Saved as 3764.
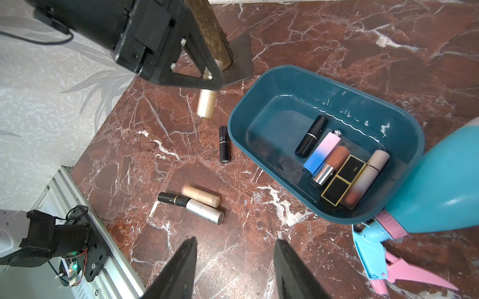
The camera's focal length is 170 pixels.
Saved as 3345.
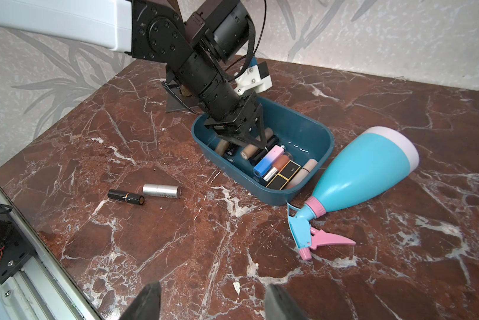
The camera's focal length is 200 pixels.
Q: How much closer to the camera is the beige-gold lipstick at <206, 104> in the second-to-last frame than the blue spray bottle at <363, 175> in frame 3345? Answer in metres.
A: 0.073 m
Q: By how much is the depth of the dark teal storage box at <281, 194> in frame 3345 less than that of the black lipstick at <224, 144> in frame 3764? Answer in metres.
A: 0.057 m
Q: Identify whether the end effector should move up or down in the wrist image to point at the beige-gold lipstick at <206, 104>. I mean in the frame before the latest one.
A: up
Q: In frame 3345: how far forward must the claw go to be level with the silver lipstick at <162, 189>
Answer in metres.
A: 0.280 m
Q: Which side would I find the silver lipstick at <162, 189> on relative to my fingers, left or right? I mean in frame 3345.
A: left
